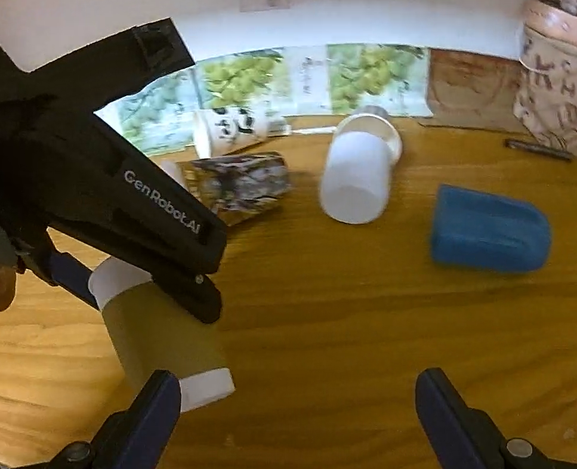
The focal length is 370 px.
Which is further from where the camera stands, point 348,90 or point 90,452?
point 348,90

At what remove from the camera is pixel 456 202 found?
0.876 feet

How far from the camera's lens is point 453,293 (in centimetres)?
27.4

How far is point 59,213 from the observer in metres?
0.109

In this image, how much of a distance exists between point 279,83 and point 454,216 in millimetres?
381

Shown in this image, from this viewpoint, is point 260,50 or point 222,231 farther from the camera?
point 260,50

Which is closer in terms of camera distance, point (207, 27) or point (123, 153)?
point (123, 153)

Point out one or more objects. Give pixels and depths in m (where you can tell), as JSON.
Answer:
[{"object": "printed clear-lidded cup", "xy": [240, 183]}, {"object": "blue cup", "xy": [488, 231], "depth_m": 0.256}, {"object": "plain white cup", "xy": [357, 180], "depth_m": 0.315}]

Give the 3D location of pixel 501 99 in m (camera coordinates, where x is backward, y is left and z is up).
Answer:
(-0.512, -0.349, 0.236)

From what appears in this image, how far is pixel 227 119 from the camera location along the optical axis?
43.3 cm

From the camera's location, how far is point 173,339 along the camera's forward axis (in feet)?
0.530

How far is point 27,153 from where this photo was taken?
0.272ft

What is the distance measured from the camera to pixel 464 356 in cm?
23.1

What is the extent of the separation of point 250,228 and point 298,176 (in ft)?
0.315

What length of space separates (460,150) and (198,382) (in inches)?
16.61

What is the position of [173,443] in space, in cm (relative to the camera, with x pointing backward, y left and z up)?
(-20.8, 7.9, -13.7)

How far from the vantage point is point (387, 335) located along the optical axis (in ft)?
0.834

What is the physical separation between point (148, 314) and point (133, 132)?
0.519 meters
